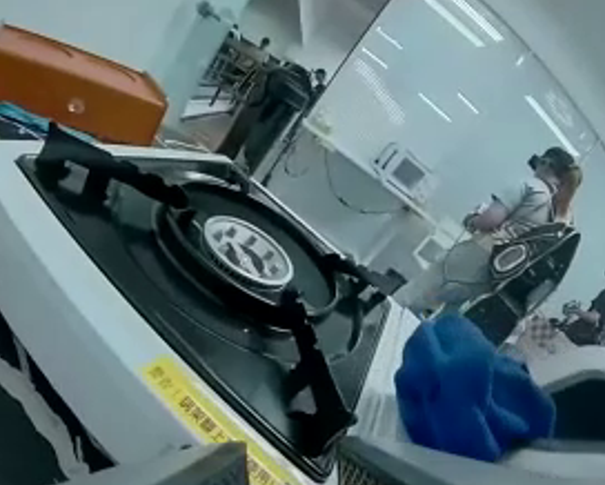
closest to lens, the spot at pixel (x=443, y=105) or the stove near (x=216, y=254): the stove near (x=216, y=254)
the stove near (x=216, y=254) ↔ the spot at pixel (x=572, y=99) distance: 11.1ft
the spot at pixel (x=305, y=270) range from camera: 0.8ft
